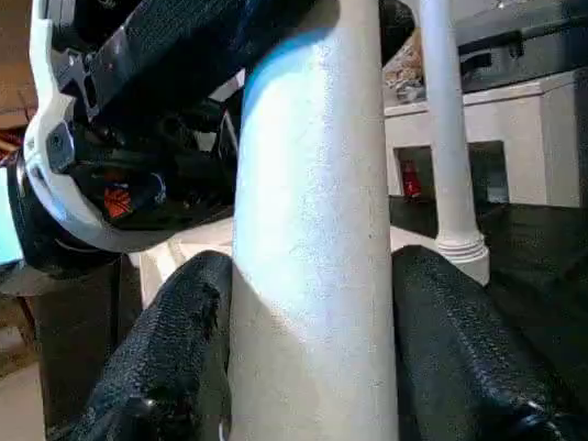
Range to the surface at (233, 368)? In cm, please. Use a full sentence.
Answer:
The range from the camera to the surface at (233, 368) is 9.1 centimetres.
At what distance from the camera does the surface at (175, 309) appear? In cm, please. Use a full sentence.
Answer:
In this image, the depth of the surface at (175, 309) is roughly 7.8 centimetres.
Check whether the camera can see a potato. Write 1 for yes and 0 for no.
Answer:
0
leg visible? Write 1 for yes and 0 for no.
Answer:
1
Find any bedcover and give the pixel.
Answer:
I can't tell, because I don't see any bedcover.
